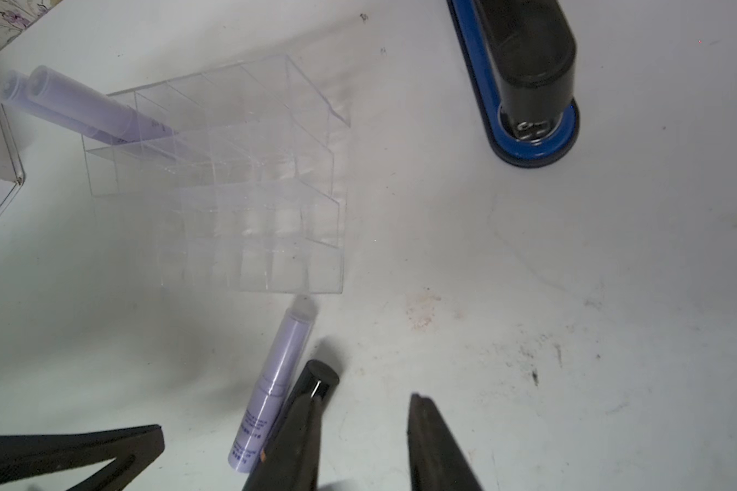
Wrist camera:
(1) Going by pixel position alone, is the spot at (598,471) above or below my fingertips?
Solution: below
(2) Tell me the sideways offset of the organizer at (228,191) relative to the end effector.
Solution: 0.091 m to the left
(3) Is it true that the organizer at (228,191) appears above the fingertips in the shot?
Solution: yes
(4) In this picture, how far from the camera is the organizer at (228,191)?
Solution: 0.254 m
